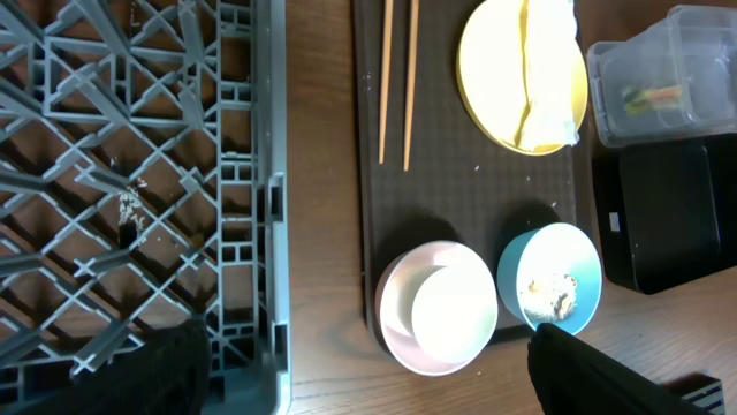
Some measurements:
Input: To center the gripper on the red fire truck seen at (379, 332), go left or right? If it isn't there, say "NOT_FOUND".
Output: NOT_FOUND
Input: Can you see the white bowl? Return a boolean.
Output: true
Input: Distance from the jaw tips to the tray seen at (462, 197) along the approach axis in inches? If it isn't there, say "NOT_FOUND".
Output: approximately 12 inches
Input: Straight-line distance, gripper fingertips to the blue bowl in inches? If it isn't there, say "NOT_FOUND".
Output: approximately 16 inches
